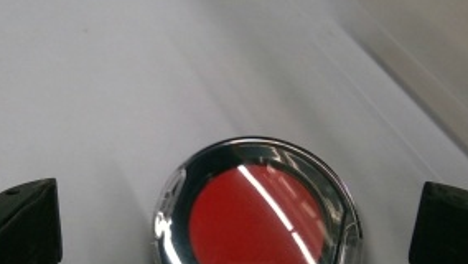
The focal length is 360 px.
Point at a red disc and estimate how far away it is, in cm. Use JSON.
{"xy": [257, 238], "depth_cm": 11.0}
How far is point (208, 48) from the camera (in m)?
0.148
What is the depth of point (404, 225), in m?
0.112
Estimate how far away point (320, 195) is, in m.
0.115
